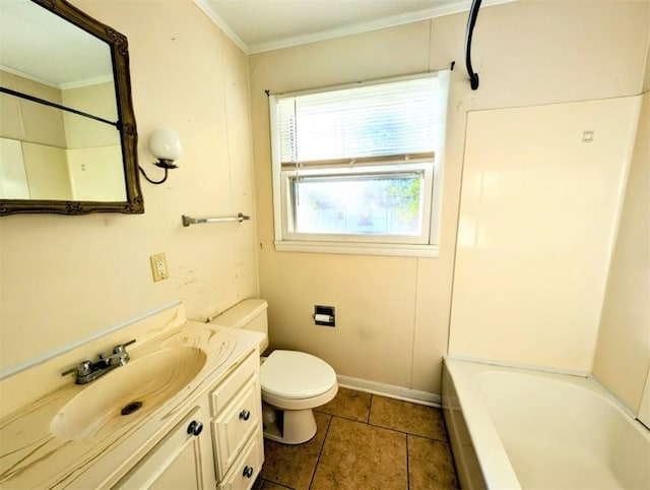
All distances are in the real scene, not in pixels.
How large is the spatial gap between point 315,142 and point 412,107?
0.64 m

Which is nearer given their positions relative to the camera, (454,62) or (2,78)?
(2,78)

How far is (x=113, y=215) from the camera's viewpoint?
95 centimetres

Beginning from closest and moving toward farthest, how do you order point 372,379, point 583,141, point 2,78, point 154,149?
1. point 2,78
2. point 154,149
3. point 583,141
4. point 372,379

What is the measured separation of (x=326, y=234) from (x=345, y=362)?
970 mm

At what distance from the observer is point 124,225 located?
99 centimetres

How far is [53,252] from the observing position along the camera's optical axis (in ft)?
2.59

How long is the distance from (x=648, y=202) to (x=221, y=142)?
2.17 m

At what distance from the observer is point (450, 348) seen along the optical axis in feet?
5.33

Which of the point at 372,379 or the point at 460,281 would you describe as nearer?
the point at 460,281

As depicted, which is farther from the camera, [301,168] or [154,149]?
[301,168]

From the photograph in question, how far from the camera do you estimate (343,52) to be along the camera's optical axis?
155 cm

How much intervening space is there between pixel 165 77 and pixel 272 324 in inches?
65.0

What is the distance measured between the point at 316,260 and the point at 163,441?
4.06 ft

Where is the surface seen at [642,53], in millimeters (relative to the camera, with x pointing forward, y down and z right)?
(1176, -906, 1501)

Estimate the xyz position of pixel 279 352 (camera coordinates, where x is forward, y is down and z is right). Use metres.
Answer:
(1.65, 0.71, -0.30)

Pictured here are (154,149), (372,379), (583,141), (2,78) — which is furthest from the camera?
(372,379)

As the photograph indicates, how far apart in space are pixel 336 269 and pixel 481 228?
933 mm

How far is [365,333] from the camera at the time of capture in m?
1.77

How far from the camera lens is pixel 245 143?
1.72 metres

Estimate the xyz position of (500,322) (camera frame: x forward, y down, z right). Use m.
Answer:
(1.52, 0.48, 1.07)

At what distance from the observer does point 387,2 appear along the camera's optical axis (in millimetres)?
1331

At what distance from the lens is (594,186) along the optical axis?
4.24 ft
